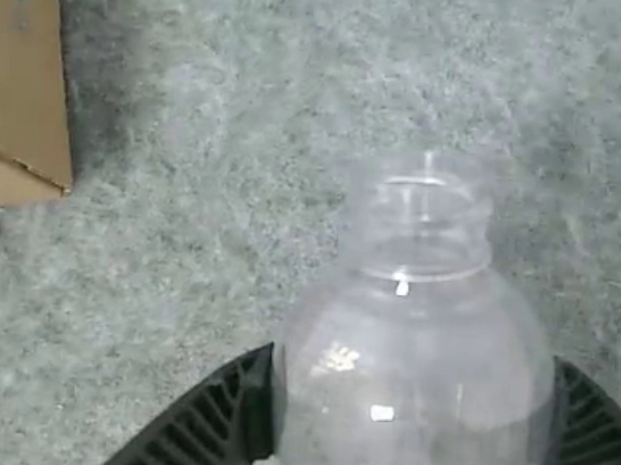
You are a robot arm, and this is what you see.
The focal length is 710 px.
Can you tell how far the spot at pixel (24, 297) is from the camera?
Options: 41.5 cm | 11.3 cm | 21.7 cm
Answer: 21.7 cm
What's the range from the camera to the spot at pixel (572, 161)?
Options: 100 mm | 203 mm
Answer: 203 mm
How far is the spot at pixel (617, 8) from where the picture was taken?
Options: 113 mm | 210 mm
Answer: 210 mm
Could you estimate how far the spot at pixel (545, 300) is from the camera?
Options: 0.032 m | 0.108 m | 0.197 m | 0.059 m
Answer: 0.197 m
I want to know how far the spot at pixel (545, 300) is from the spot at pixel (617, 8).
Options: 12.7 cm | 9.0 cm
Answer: 9.0 cm
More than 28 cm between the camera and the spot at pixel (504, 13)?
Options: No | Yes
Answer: No
